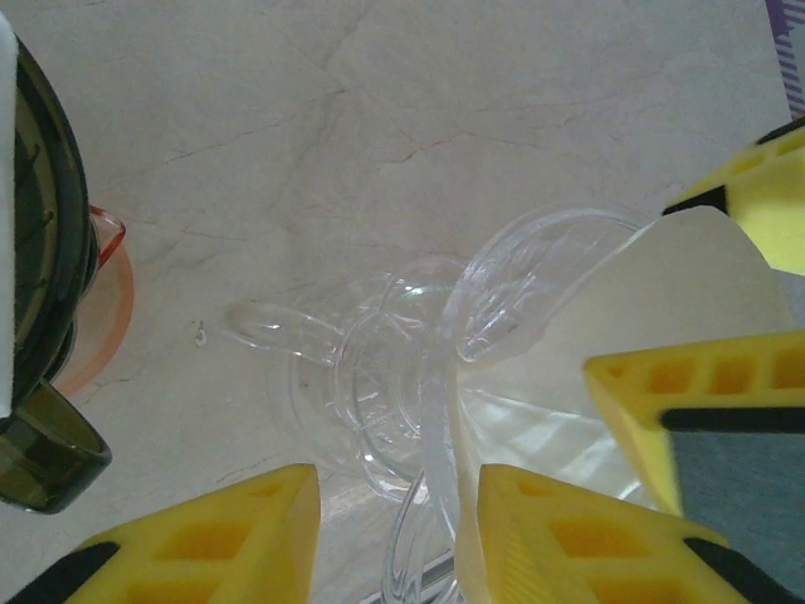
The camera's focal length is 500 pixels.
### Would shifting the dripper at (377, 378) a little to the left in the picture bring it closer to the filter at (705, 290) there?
No

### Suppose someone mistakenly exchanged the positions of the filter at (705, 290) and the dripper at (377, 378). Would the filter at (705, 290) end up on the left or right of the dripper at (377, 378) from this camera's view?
Left

